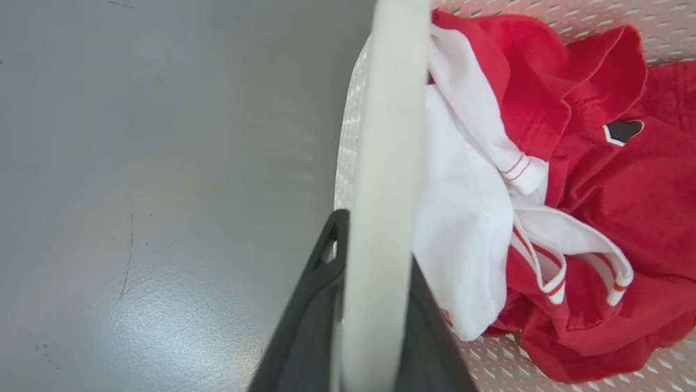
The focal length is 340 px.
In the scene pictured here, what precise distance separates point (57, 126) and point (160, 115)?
0.074 meters

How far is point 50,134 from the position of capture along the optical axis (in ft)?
0.778

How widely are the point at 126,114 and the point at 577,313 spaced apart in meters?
0.304

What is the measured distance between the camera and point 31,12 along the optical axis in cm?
23.3

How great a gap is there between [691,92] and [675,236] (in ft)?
0.300

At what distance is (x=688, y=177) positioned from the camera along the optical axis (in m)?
0.178

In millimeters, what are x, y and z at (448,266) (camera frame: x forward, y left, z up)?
(145, -43, -30)

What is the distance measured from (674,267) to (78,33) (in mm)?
404

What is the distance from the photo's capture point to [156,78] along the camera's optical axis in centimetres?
24.1

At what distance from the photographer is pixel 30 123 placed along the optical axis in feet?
0.772

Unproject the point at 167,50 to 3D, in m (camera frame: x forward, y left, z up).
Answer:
(0.240, 0.127, 0.102)

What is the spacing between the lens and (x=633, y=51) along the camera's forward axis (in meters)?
0.175

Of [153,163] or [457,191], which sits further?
[153,163]

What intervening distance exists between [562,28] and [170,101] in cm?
25.1

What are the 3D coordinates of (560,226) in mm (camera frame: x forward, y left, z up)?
(158, -100, -14)

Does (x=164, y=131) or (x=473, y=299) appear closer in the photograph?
(x=473, y=299)

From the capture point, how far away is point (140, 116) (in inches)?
9.51

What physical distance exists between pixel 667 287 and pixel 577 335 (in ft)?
0.187

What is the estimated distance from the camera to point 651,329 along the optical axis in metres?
0.170

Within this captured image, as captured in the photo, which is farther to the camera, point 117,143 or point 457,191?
point 117,143

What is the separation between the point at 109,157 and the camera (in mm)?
241
